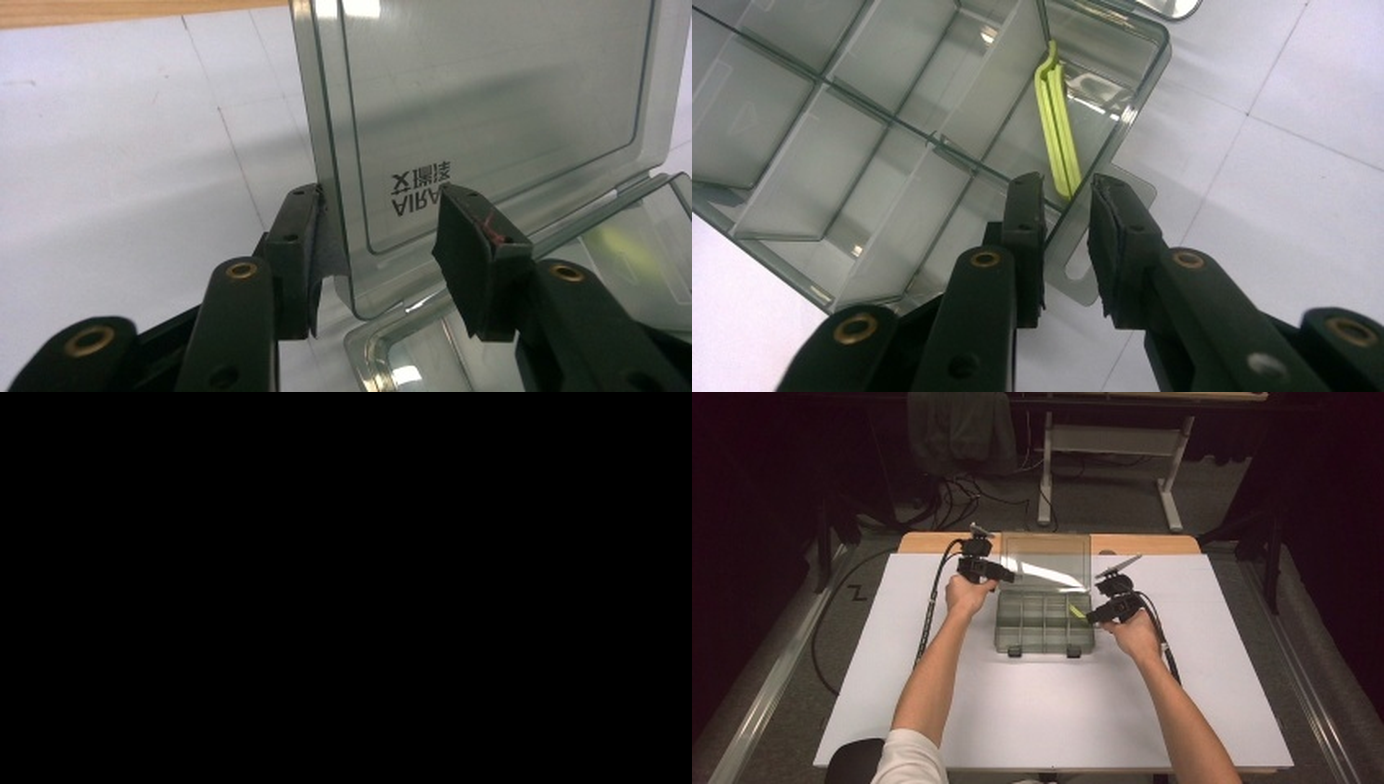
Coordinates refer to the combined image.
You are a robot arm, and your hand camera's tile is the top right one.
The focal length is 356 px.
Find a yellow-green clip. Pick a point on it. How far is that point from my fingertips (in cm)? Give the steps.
Where the fingertips would meet: pixel (1065, 216), depth ≈ 11.2 cm
Yellow-green clip: pixel (1058, 123), depth ≈ 13.8 cm
Ahead = object depth - fingertip depth = 13.8 - 11.2 = 2.6 cm
Right of the fingertips ≈ -0.1 cm
Down from the fingertips ≈ -3.5 cm
Straight-line distance = √(ahead² + right² + down²) = √(2.6² + (-0.1)² + (-3.5)²) = 4.4 cm
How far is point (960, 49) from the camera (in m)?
0.16
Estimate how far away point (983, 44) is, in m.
0.16
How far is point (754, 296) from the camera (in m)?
0.16
